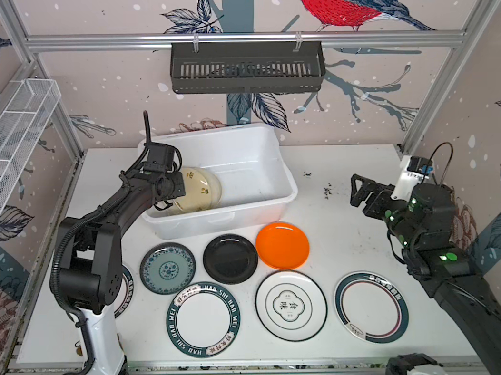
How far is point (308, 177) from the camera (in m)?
1.171
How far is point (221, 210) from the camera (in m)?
0.898
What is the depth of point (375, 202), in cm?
68.5
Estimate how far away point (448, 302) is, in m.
0.518
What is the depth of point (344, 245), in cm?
99.8
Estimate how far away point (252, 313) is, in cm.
86.5
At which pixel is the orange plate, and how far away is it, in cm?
(281, 245), 97.8 cm
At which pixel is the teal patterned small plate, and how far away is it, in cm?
(177, 276), 92.8 cm
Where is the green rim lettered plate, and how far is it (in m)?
(203, 313), 0.860 m
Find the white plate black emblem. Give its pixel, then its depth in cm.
(290, 305), 87.5 cm
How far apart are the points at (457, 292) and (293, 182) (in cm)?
50.6
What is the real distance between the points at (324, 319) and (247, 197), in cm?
42.6
